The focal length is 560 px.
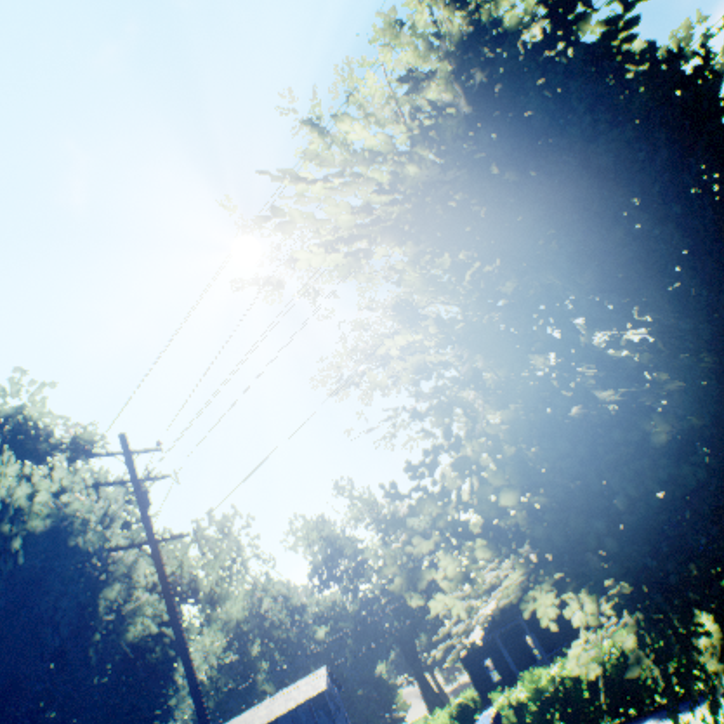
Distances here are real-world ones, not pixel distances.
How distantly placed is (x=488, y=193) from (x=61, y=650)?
88.8 feet

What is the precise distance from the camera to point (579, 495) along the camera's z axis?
2.57m

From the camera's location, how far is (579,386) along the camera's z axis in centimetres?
281

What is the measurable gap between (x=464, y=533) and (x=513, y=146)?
245 cm

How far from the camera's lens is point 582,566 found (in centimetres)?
305

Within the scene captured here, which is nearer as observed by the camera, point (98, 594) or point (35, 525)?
point (35, 525)

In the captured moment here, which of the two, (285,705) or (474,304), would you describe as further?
(285,705)

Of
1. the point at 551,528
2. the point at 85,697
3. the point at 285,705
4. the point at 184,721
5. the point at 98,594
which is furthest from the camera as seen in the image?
the point at 184,721

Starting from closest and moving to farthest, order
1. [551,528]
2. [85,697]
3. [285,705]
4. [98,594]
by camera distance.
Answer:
1. [551,528]
2. [98,594]
3. [85,697]
4. [285,705]

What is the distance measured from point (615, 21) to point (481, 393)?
7.52ft

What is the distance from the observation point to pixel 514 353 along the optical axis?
8.56 feet

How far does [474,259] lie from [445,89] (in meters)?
1.25

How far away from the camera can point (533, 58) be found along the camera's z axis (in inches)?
136

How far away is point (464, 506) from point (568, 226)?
6.30 ft

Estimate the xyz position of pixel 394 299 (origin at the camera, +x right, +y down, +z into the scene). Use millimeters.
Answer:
(1417, -2869, 24709)

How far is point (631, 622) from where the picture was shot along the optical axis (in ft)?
12.4

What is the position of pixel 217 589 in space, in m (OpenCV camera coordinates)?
(-8.00, 12.40, 30.79)

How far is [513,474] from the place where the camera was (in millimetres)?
2505

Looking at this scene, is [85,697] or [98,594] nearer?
[98,594]

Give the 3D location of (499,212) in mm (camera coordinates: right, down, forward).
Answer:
(806, -897, 3303)

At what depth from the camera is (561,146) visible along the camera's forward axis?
3.09 m

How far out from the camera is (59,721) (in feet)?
84.3

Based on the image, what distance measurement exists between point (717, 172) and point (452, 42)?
6.87ft
